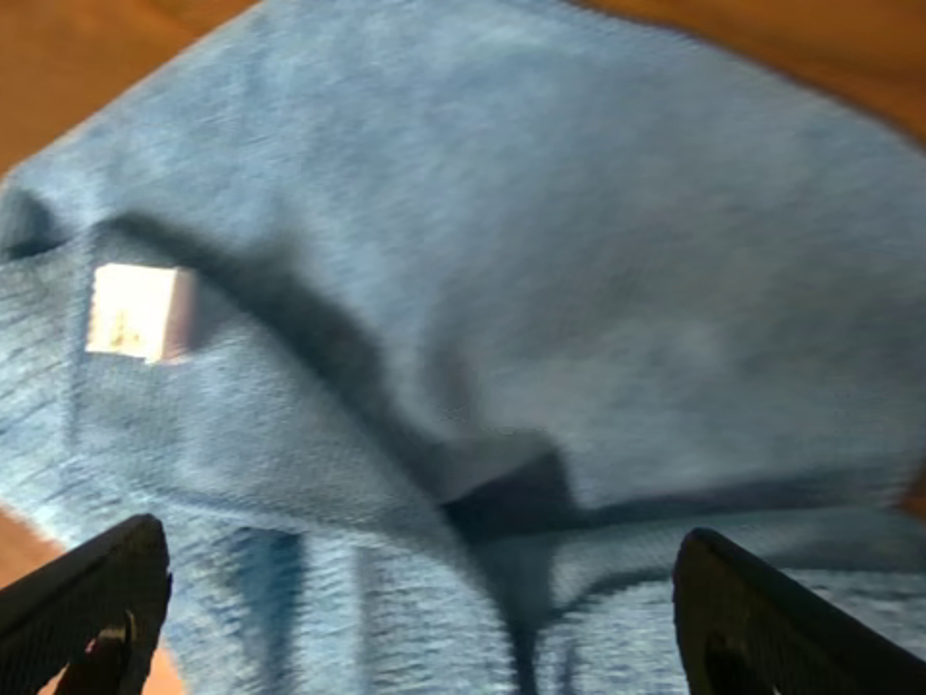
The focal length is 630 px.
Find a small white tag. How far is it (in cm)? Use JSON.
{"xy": [143, 296], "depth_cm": 14.7}
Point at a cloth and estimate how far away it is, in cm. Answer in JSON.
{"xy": [614, 302], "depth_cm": 14.8}
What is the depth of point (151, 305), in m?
0.15
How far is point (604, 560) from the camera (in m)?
0.14
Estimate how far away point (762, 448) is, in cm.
14.2
